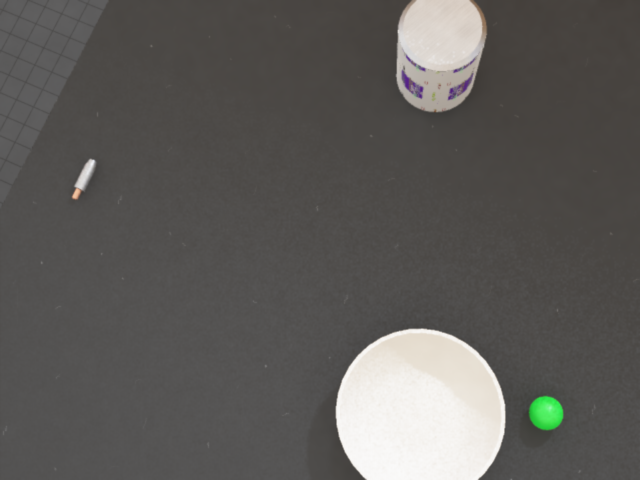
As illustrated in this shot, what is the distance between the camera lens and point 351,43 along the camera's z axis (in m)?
0.818

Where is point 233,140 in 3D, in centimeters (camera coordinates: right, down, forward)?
(-8.4, -9.7, 80.9)

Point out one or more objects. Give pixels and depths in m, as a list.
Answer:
- bowl (420,409): 0.743 m
- plug (84,178): 0.803 m

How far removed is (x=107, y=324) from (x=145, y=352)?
0.151 feet

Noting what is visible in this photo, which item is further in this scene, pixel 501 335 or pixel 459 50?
pixel 501 335

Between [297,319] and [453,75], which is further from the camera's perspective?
[297,319]

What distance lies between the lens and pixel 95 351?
78.0 cm

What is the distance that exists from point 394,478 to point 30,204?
0.434 meters

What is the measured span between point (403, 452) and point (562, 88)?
1.224 ft

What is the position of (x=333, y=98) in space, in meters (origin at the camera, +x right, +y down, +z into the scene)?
(0.013, -0.138, 0.809)

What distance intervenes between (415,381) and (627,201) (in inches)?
10.14

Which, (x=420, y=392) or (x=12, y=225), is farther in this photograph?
(x=12, y=225)

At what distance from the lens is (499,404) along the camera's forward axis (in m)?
0.705

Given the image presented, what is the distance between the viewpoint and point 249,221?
79.2 centimetres

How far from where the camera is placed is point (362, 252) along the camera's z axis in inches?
30.63

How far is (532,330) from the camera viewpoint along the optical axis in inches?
29.62

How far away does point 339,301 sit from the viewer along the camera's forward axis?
30.36 inches

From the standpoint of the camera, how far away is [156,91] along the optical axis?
82.4cm
